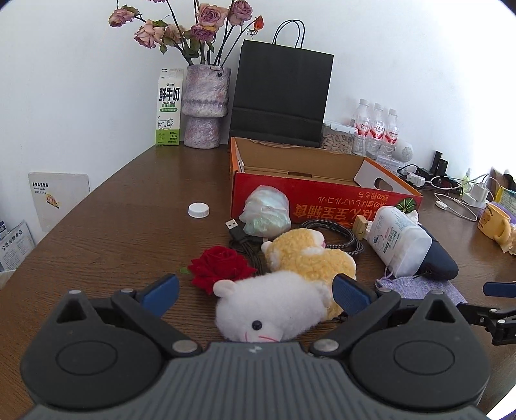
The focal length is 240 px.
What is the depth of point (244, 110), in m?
0.61
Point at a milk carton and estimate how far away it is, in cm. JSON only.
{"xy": [171, 78], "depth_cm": 57.0}
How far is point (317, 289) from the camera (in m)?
0.17
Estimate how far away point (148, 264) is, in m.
0.24
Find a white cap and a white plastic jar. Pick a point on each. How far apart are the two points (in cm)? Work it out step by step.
White cap: at (197, 210), depth ≈ 33.1 cm
White plastic jar: at (402, 244), depth ≈ 24.9 cm
Gap in the image plane ≈ 25.9 cm
Depth gap = 33.1 − 24.9 = 8.2 cm
Straight-line distance = √(gap in the image plane² + depth gap²) = √(25.9² + 8.2²) = 27.2 cm
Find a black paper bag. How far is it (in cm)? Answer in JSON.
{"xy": [282, 83], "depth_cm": 58.0}
